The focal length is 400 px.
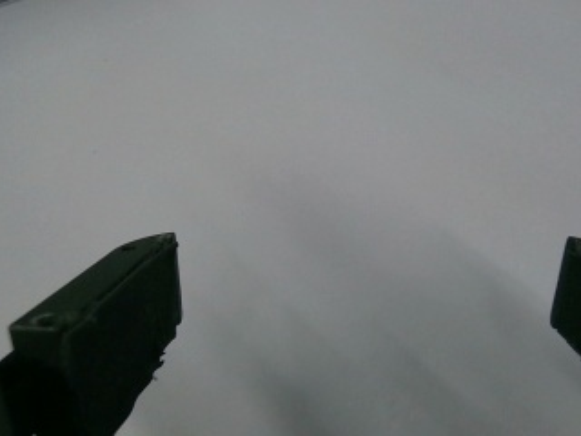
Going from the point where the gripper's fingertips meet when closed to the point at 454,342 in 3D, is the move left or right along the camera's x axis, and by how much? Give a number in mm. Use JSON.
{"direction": "right", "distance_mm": 35}

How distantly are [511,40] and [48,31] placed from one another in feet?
0.930

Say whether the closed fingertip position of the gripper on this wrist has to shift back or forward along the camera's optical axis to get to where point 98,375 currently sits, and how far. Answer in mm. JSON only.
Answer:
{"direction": "back", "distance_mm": 47}

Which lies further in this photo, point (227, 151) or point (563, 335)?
point (227, 151)

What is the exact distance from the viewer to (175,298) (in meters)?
0.087

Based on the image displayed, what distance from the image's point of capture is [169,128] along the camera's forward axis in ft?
0.649

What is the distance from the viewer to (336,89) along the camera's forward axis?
20.8 centimetres

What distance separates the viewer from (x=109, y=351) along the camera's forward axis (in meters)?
0.066

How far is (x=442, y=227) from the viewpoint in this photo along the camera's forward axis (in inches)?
6.01

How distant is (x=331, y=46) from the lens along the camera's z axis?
0.232 m

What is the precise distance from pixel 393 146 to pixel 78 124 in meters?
0.153

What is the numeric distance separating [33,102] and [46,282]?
113 mm

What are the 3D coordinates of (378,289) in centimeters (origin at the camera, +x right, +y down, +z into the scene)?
(3.2, 2.6, 14.0)

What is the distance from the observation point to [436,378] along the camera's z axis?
0.396ft

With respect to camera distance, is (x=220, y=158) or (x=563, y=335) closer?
(x=563, y=335)

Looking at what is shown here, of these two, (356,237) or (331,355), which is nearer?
(331,355)

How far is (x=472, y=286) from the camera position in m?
0.137

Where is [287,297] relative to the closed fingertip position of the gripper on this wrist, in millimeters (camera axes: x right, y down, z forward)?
(-20, 22, 30)

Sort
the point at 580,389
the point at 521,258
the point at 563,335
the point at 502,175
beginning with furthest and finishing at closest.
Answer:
1. the point at 502,175
2. the point at 521,258
3. the point at 580,389
4. the point at 563,335

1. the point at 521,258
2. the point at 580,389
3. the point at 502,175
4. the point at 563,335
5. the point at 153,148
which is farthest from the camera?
the point at 153,148

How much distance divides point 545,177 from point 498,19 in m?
0.138

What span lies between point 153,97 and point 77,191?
6.5 centimetres

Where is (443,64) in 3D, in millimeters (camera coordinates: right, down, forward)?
(87, -87, 217)

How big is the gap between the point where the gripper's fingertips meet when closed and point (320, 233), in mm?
45

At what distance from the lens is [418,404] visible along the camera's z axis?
0.383 ft

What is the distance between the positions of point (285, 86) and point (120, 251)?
0.155m

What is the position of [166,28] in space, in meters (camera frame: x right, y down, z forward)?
(-0.077, -0.118, 0.253)
